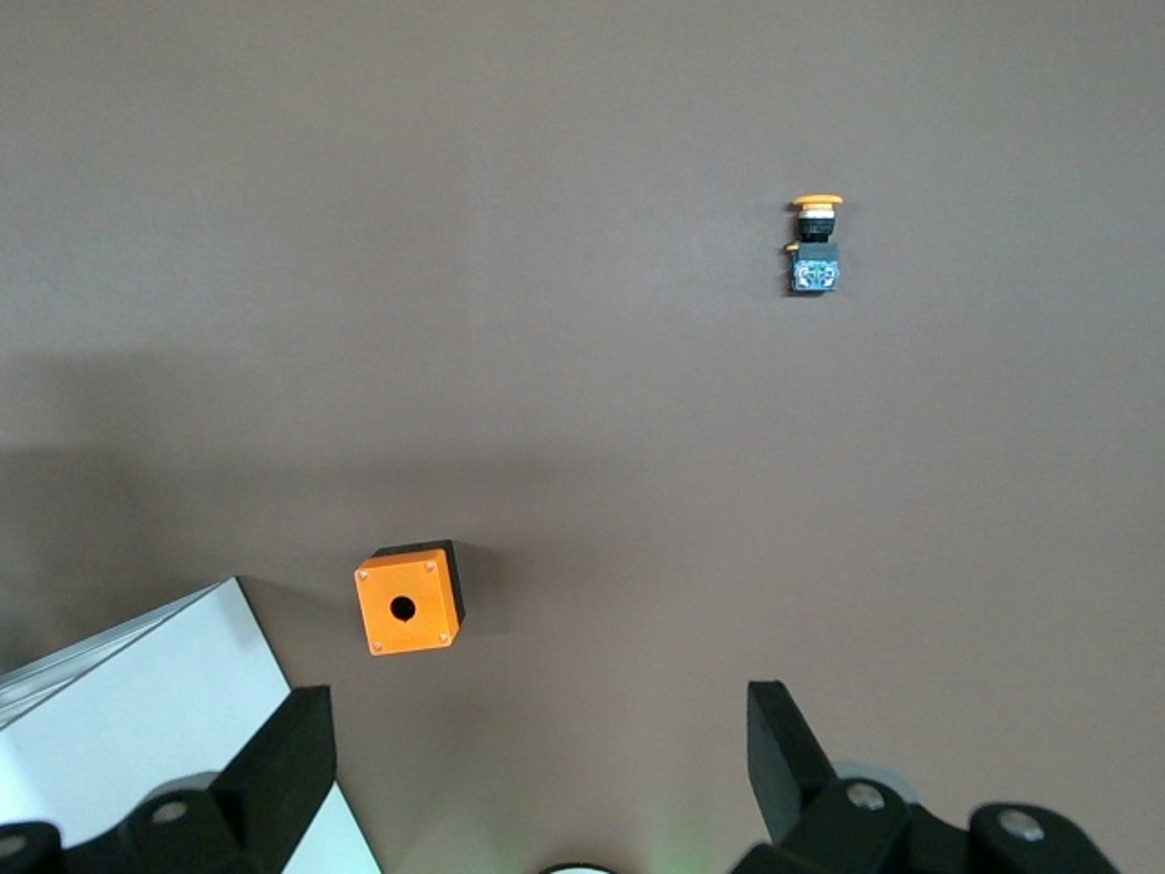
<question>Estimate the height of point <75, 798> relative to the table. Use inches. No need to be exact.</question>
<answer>10</answer>
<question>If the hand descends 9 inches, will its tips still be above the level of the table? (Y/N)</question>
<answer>Y</answer>
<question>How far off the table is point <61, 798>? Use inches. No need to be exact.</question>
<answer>10</answer>
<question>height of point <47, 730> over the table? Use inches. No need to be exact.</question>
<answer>10</answer>
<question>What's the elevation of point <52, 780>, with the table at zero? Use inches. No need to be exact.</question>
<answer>10</answer>
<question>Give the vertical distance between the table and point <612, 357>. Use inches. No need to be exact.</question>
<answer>0</answer>
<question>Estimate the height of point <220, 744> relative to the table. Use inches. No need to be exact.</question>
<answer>5</answer>
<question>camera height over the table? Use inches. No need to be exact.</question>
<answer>25</answer>
